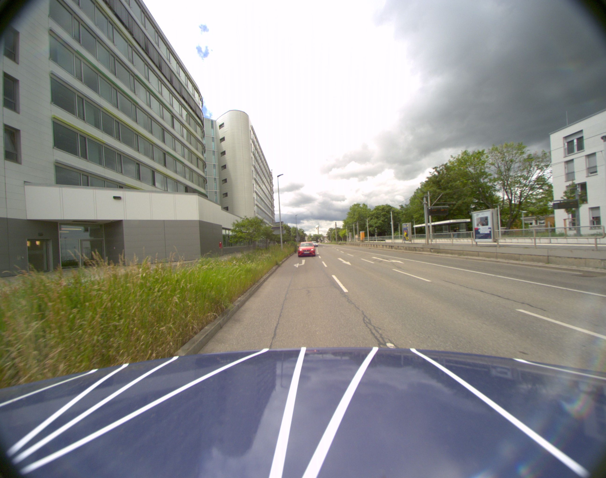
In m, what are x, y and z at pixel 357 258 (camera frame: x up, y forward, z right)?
(-1.56, 19.33, 4.85)

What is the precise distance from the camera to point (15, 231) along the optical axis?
43.2 ft

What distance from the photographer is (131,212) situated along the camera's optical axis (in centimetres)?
1653

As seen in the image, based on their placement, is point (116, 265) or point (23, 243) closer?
point (23, 243)

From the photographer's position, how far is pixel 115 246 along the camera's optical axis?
667 inches

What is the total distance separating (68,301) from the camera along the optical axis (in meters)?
2.29

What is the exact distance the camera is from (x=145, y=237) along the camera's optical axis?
16909mm

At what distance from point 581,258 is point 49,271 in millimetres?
29208

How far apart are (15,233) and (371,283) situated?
833 inches

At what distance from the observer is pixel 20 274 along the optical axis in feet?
43.5

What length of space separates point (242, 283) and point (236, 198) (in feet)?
149

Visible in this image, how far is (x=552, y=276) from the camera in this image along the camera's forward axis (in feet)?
27.6

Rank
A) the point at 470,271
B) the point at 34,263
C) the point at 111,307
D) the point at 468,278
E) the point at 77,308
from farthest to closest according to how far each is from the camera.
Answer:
the point at 34,263 > the point at 470,271 > the point at 468,278 > the point at 111,307 > the point at 77,308

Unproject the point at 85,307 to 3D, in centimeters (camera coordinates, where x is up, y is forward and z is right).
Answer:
(-74, 237, -243)

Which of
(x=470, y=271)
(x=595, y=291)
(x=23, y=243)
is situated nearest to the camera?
(x=595, y=291)

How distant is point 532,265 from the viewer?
9.76m

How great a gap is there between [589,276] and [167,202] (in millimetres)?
24247

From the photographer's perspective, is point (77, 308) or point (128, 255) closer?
point (77, 308)

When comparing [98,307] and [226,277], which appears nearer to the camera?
[98,307]

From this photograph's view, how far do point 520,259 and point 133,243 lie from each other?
2452 centimetres

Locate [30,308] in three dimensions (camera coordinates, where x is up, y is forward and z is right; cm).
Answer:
(-68, 216, -277)

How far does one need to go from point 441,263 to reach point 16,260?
26.8m

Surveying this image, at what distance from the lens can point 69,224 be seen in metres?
16.1
